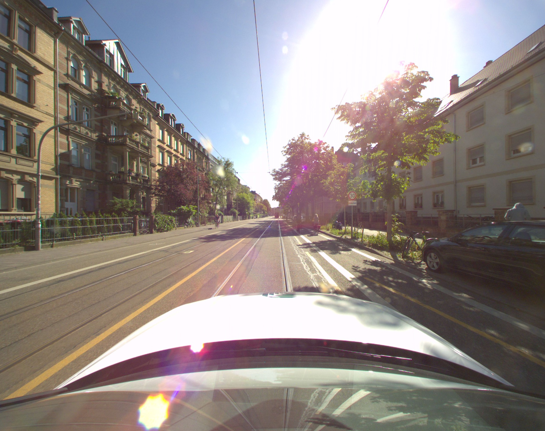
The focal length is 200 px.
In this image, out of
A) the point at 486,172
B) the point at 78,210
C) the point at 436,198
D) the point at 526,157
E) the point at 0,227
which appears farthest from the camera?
the point at 436,198

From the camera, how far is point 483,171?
1501 centimetres

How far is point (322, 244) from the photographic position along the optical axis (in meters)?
10.8

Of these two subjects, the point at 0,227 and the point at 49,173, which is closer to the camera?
the point at 0,227

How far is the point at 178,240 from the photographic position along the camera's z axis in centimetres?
1355

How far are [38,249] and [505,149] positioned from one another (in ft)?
87.9

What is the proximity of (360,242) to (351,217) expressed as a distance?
1651 cm

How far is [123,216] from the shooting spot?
49.0 feet

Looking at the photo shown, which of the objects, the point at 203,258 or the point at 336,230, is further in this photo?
the point at 336,230

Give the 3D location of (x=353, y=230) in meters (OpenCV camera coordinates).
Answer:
(6.94, 1.41, 18.44)

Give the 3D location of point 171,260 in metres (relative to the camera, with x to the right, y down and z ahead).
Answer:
(-3.60, 1.58, 7.01)

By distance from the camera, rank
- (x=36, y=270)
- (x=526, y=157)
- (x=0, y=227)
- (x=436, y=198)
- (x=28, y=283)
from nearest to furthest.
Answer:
(x=28, y=283) < (x=36, y=270) < (x=0, y=227) < (x=526, y=157) < (x=436, y=198)

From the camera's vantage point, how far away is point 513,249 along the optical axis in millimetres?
3682

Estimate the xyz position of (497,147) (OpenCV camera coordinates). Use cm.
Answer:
(1523, -452, 1407)

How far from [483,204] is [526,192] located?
267cm

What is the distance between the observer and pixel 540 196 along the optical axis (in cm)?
1174

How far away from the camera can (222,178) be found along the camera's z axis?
1750 inches

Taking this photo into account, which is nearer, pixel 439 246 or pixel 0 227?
pixel 439 246

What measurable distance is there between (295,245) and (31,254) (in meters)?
11.1

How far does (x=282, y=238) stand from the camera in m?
13.4

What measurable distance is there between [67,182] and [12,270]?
14.2 metres

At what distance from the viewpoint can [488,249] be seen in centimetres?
405

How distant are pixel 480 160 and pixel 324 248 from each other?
15501 millimetres
